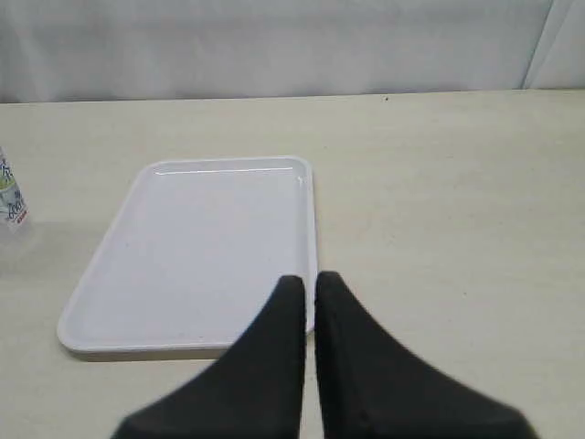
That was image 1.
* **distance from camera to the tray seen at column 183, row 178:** 20.8 inches
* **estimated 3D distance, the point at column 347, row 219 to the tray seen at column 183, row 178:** 8.0 inches
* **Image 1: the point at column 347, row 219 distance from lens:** 17.9 inches
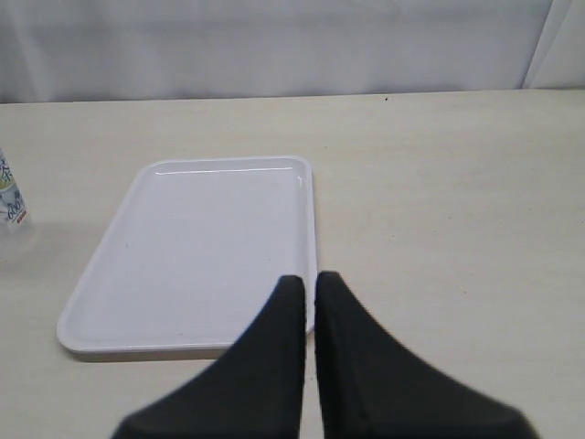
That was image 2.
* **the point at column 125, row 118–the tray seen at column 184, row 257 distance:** 13.7 inches
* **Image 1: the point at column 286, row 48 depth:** 27.0 inches
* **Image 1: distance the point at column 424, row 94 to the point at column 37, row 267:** 22.9 inches
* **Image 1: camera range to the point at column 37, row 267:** 16.3 inches
